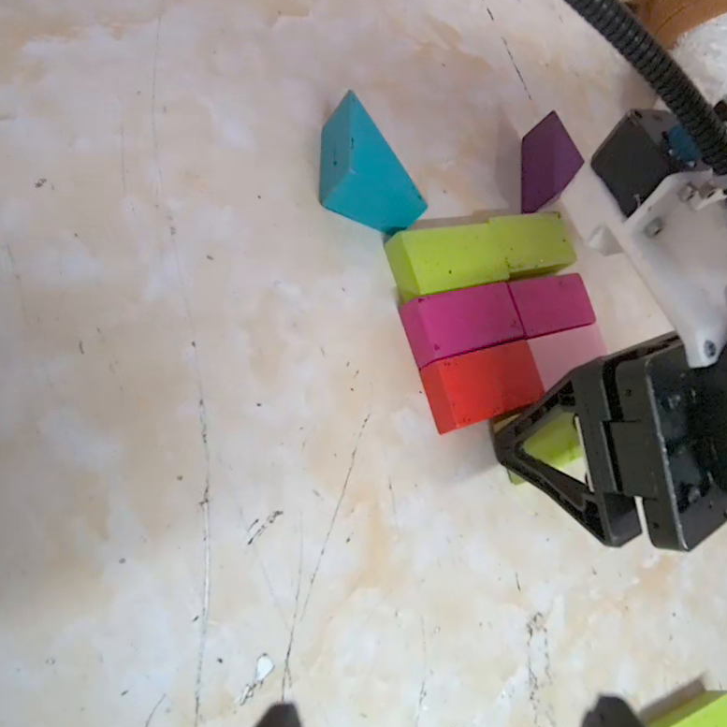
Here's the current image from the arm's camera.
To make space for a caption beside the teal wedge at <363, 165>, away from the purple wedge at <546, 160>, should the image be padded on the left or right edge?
left
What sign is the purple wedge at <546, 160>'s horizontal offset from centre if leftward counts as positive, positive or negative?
negative
